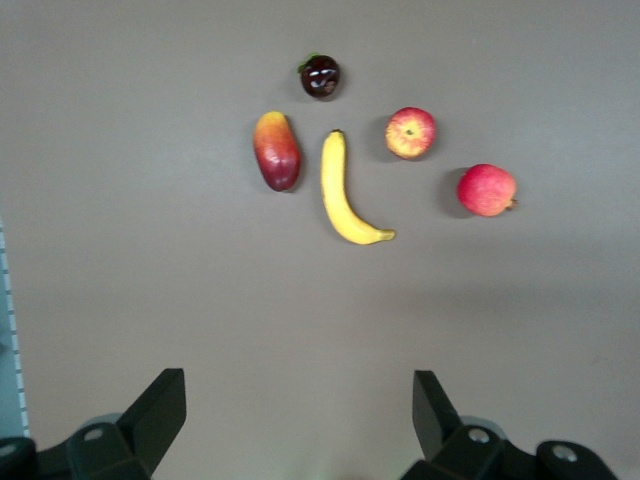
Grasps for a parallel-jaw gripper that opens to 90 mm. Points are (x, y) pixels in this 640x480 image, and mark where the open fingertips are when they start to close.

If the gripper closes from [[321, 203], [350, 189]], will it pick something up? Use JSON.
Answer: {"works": true}

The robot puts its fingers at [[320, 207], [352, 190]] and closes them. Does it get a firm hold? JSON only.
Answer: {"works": true}

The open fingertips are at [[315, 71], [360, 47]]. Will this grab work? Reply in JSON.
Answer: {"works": false, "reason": "finger_hits_object"}

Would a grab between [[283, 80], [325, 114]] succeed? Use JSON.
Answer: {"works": false, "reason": "slips"}

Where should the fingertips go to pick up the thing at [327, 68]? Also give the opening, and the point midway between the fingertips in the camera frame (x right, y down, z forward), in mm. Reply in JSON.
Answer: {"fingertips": [[298, 90], [345, 66]], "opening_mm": 81, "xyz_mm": [-2, -255, 597]}

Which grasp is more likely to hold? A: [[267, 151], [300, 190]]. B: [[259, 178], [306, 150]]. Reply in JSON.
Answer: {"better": "B", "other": "finger_hits_object"}

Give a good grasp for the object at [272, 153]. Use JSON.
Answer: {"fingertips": [[253, 161], [303, 142]]}

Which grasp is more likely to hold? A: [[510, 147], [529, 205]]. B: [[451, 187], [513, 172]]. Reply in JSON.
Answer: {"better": "B", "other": "misses"}

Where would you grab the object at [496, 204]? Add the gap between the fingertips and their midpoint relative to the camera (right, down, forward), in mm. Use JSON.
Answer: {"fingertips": [[481, 220], [486, 158]], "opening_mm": 90, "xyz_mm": [236, -80, 568]}

